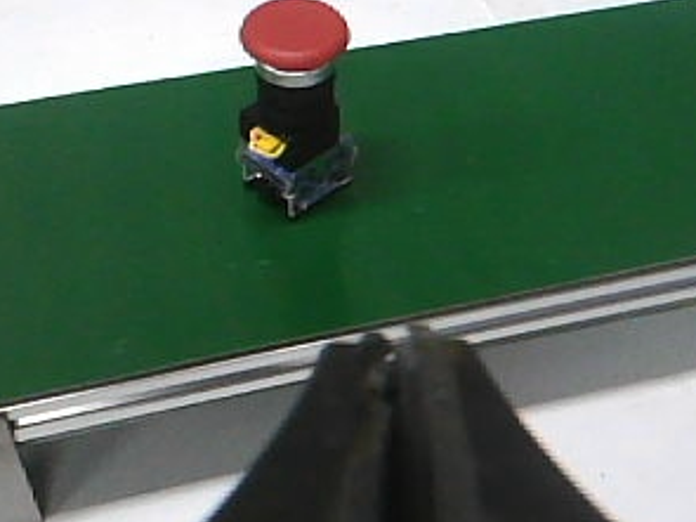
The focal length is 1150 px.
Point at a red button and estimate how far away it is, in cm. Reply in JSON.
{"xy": [293, 36], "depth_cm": 38.8}
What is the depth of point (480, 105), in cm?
48.1
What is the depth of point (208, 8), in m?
0.64
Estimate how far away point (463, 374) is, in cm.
10.6
